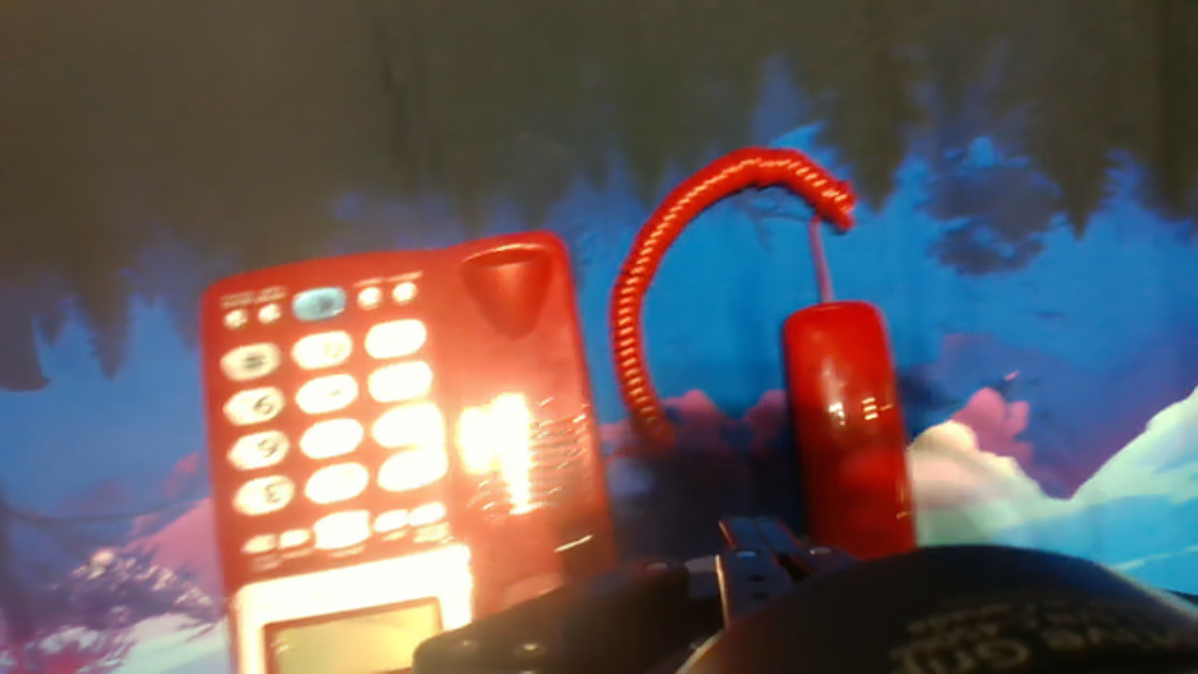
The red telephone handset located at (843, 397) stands 1.2 inches high.
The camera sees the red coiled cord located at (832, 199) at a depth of 15.3 inches.
